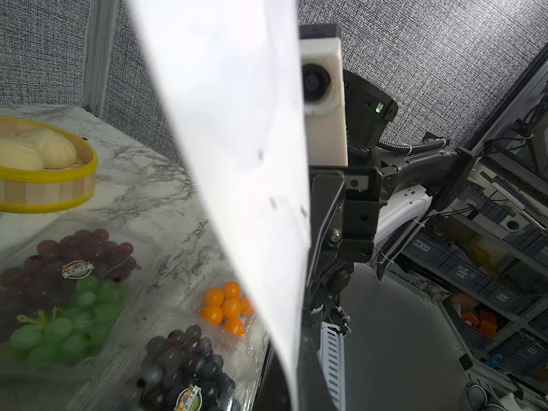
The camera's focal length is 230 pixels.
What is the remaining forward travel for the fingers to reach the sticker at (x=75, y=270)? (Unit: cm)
12.5 centimetres
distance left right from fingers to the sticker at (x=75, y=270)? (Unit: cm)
22.5 centimetres to the left
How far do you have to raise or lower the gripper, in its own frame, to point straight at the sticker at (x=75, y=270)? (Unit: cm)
7.3 centimetres down
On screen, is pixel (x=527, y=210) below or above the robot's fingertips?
above
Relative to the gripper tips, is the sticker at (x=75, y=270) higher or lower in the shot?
higher
